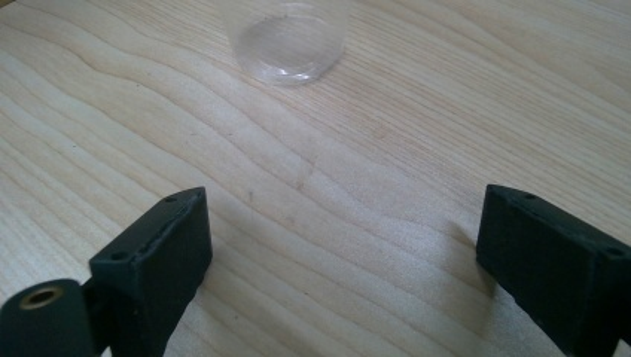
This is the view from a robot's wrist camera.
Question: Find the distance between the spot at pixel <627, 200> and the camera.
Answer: 10.9 centimetres.

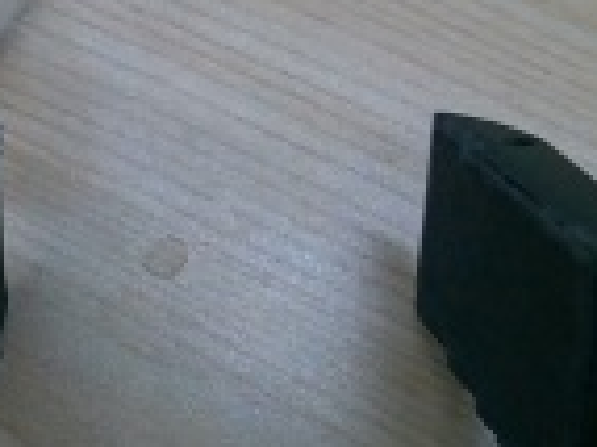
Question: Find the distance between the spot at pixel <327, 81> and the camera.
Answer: 12.6 centimetres.

